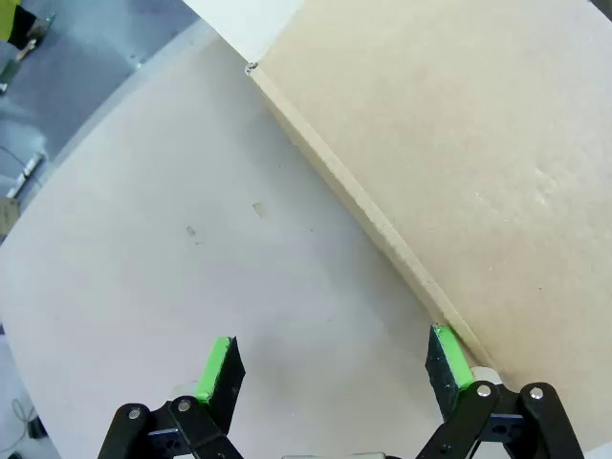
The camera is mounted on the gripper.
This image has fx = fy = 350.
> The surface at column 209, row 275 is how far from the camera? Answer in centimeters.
roughly 26.2 cm
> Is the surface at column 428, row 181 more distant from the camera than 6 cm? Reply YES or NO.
YES
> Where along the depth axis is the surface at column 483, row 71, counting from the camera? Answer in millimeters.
roughly 101 mm
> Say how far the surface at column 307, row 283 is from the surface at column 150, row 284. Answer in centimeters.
roughly 13.4 cm
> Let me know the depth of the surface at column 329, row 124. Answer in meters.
roughly 0.139 m
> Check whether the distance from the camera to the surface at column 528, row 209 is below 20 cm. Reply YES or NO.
YES
